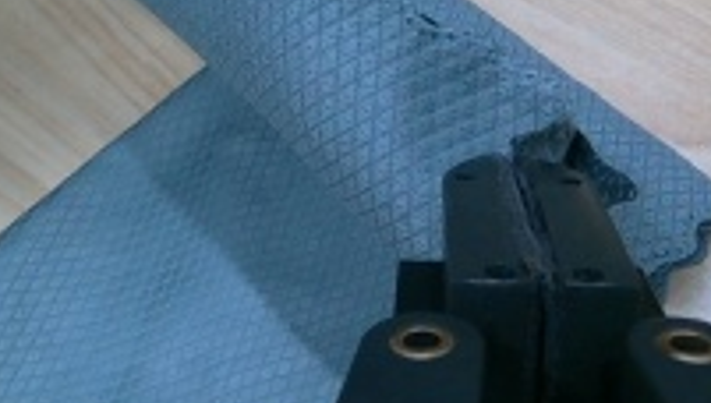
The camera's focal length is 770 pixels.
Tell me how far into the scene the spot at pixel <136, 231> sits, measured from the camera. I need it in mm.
The spot at pixel <136, 231> has a depth from the camera of 183 mm.
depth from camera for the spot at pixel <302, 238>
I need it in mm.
The spot at pixel <302, 238> appears at a camera distance of 171 mm.
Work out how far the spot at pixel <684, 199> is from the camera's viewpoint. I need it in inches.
The spot at pixel <684, 199> has a depth from the camera of 5.3 in.
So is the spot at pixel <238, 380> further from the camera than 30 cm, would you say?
no
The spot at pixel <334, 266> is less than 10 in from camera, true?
yes
